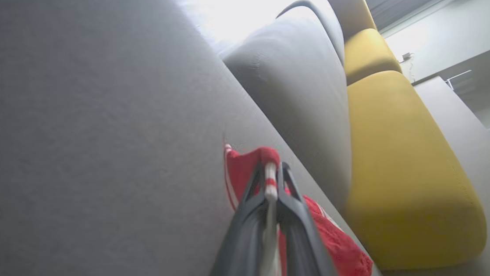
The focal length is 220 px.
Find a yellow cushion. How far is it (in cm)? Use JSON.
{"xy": [416, 217], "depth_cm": 63.8}
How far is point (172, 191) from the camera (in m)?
0.191
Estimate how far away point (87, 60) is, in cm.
17.5
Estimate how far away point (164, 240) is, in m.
0.172
